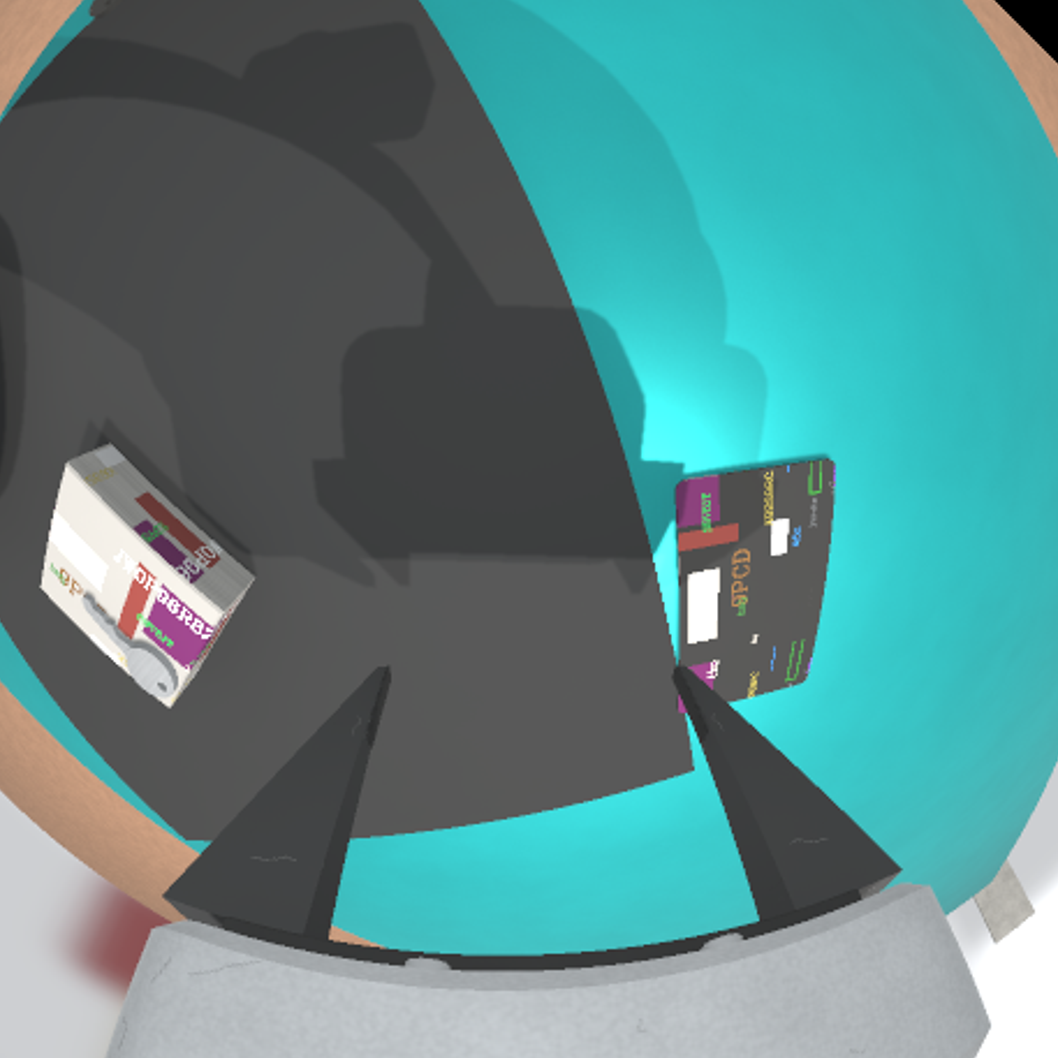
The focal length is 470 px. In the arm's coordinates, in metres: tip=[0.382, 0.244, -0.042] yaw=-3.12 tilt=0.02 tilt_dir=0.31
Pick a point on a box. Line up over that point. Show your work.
Box: at (137, 566)
Where the gripper would land: (531, 615)
Error right in the image ≈ -0.113 m
Error up in the image ≈ 0.025 m
Image right, in the arm's axes = (cos(yaw), sin(yaw)) = (cos(-3.12), sin(-3.12)) = (-1.000, -0.022)
Image up, in the arm's axes = (-sin(yaw), cos(yaw)) = (0.022, -1.000)
Move = error right × image right + error up × image up = -0.113 × (-1.000, -0.022) + 0.025 × (0.022, -1.000) = (0.114, -0.023) m
Target = tip + move = (0.382, 0.244) + (0.114, -0.023) = (0.496, 0.221) m
Length of the move = √(0.114² + (-0.023)²) = 0.116 m
Lined up to begin with (within 0.02 m)? 0.116 ≥ 0.02, so no
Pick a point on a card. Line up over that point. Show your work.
Card: at (753, 575)
Where the gripper would land: (531, 615)
Error right in the image ≈ 0.067 m
Error up in the image ≈ 0.015 m
Image right, in the arm's axes = (cos(yaw), sin(yaw)) = (cos(-3.12), sin(-3.12)) = (-1.000, -0.022)
Image up, in the arm's axes = (-sin(yaw), cos(yaw)) = (0.022, -1.000)
Move = error right × image right + error up × image up = 0.067 × (-1.000, -0.022) + 0.015 × (0.022, -1.000) = (-0.067, -0.016) m
Target = tip + move = (0.382, 0.244) + (-0.067, -0.016) = (0.315, 0.228) m
Length of the move = √((-0.067)² + (-0.016)²) = 0.069 m
Lined up to begin with (within 0.02 m)? 0.069 ≥ 0.02, so no
